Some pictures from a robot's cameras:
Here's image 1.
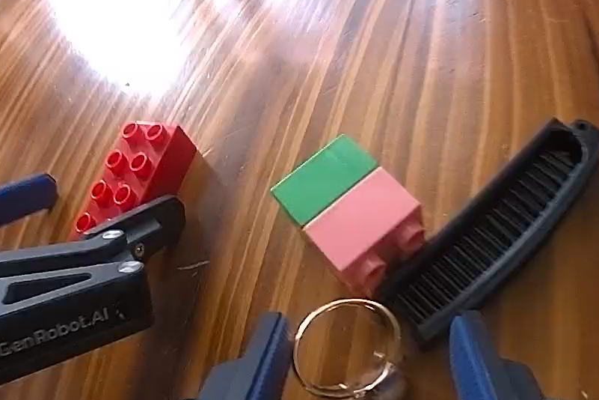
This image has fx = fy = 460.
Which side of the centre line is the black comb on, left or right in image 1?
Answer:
Right
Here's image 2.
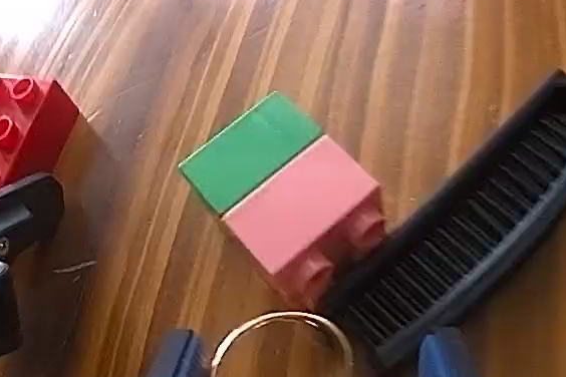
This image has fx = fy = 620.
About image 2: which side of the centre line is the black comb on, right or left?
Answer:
Right
